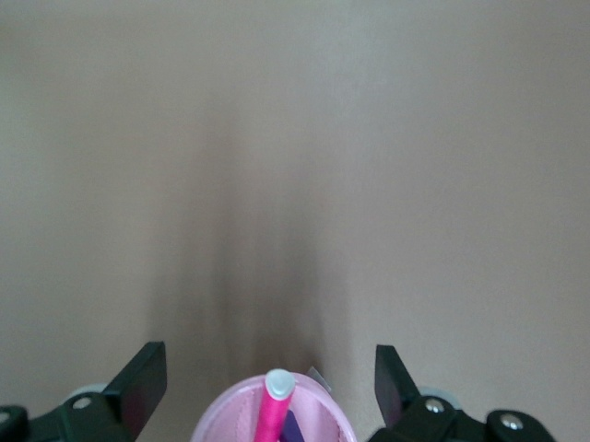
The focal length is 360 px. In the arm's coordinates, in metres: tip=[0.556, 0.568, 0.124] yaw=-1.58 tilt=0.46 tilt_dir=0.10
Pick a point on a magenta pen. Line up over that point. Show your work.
Magenta pen: at (275, 405)
Going straight down, the gripper lands at: (291, 351)
Gap right in the image ~ -0.001 m
Gap up in the image ~ -0.026 m
Image right, in the arm's axes = (cos(yaw), sin(yaw)) = (cos(-1.58), sin(-1.58)) = (-0.009, -1.000)
Image up, in the arm's axes = (-sin(yaw), cos(yaw)) = (1.000, -0.009)
Move = gap right * image right + gap up * image up = -0.001 * (-0.009, -1.000) + (-0.026) * (1.000, -0.009) = (-0.026, 0.001) m
Target = tip + move = (0.556, 0.568) + (-0.026, 0.001) = (0.530, 0.569) m
Length of the move = sqrt((-0.026)**2 + 0.001**2) = 0.026 m
Lined up before the move (within 0.02 m)? 0.026 >= 0.02, so no
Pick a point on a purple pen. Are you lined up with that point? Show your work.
Purple pen: at (293, 424)
Going straight down, the gripper lands at: (291, 351)
Gap right in the image ~ 0.006 m
Gap up in the image ~ -0.039 m
Image right, in the arm's axes = (cos(yaw), sin(yaw)) = (cos(-1.58), sin(-1.58)) = (-0.009, -1.000)
Image up, in the arm's axes = (-sin(yaw), cos(yaw)) = (1.000, -0.009)
Move = gap right * image right + gap up * image up = 0.006 * (-0.009, -1.000) + (-0.039) * (1.000, -0.009) = (-0.039, -0.006) m
Target = tip + move = (0.556, 0.568) + (-0.039, -0.006) = (0.517, 0.562) m
Length of the move = sqrt((-0.039)**2 + (-0.006)**2) = 0.039 m
Lined up (within 0.02 m)? 0.039 >= 0.02, so no
